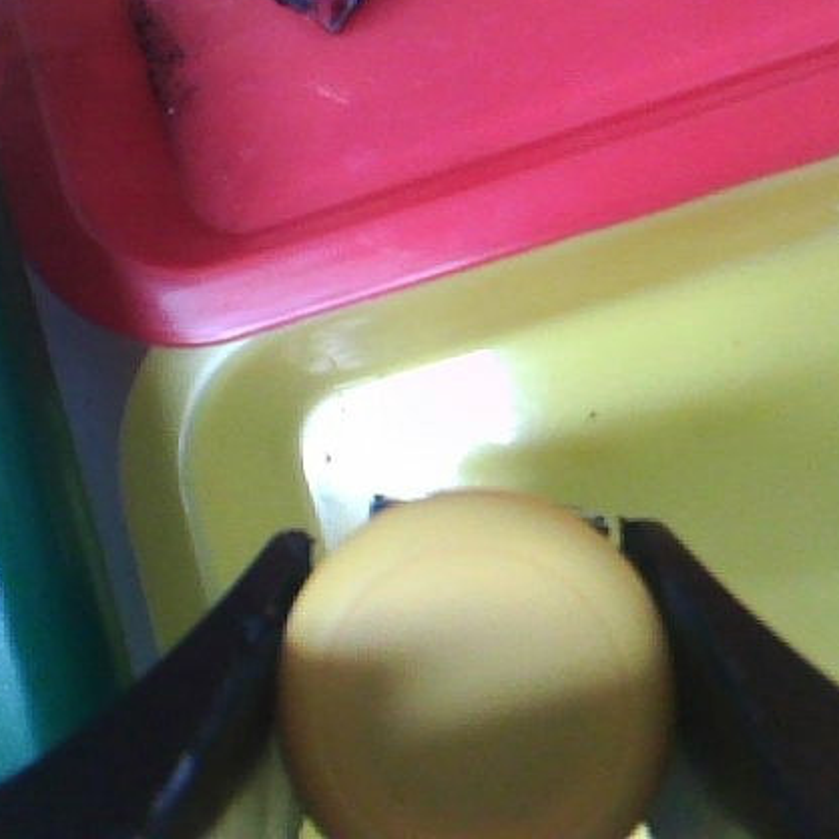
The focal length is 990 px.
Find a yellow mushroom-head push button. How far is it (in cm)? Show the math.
Pixel: (478, 683)
Edges: (282, 665), (667, 665)
Size in the image = 667 − 282 = 385 px
Real size ≈ 3.5 cm
Depth = focal length × real size / size in the image = 990 × 3.5 / 385 = 9.0 cm
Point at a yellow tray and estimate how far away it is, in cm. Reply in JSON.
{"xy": [835, 368], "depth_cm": 19.0}
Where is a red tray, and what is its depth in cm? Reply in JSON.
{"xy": [585, 51], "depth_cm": 19.9}
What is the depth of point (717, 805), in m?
0.078
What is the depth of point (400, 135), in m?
0.202
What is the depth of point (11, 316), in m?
0.148
